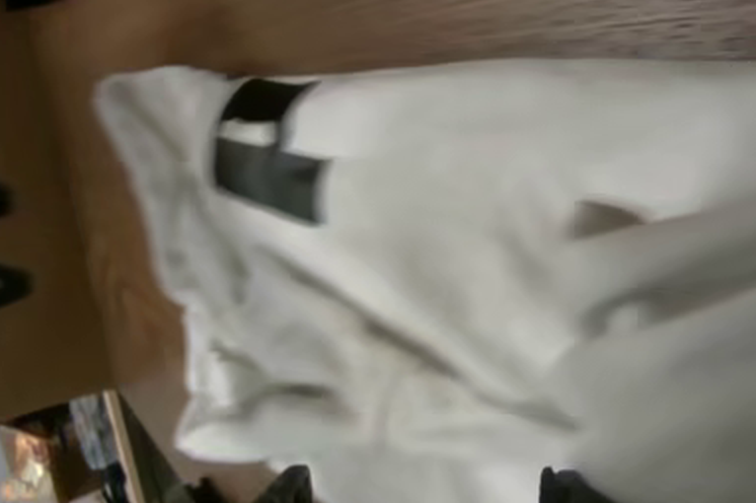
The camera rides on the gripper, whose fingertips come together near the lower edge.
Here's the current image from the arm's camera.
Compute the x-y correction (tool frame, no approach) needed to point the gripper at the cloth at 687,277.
4.6 cm to the right; 1.9 cm up

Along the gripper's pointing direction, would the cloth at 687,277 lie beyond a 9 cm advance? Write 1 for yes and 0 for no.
0

